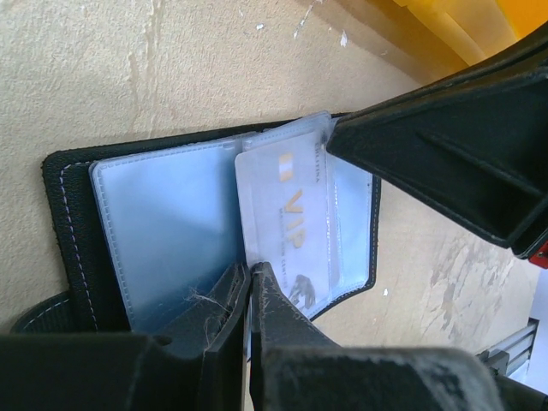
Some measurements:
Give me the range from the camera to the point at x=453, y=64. Approximately 26 centimetres.
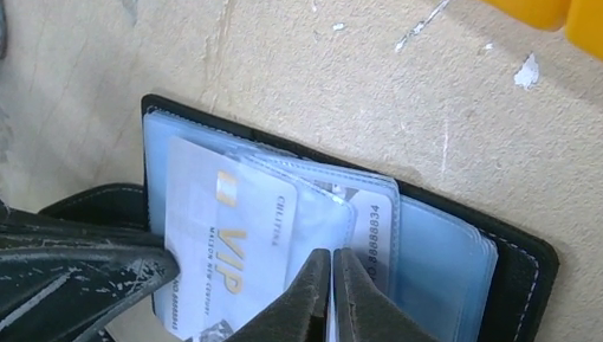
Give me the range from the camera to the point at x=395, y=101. Approximately 14 centimetres.
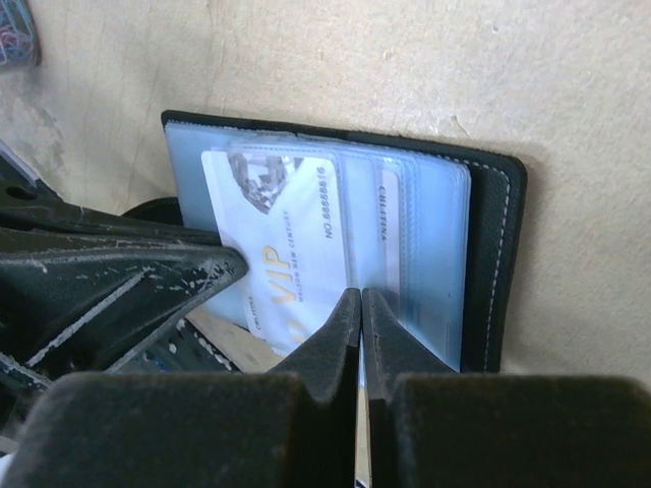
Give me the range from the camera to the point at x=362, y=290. Approximately 15 centimetres.
